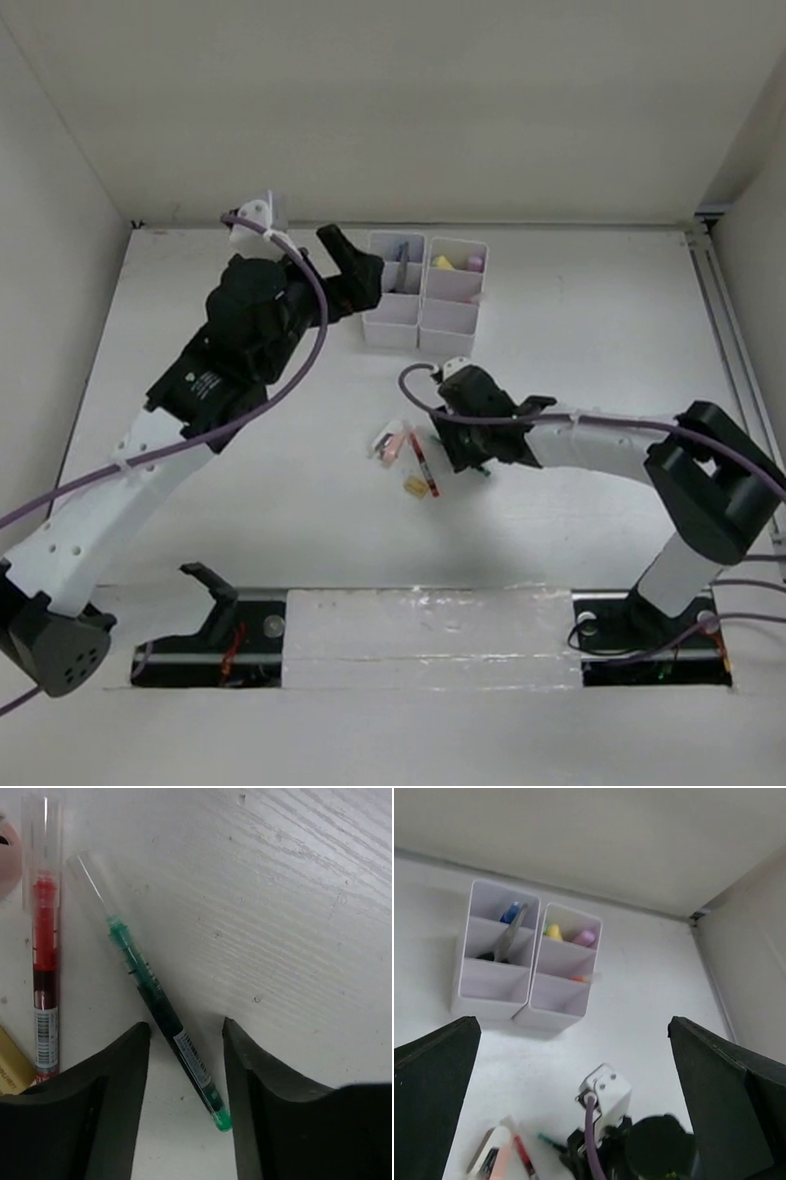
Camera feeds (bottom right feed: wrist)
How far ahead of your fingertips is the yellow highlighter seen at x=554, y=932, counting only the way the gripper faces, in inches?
approx. 11.0 in
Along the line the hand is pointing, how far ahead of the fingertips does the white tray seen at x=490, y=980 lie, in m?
approx. 0.220 m
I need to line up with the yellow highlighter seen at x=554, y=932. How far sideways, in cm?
left: 4.1 cm
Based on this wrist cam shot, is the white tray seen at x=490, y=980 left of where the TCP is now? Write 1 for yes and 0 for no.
1
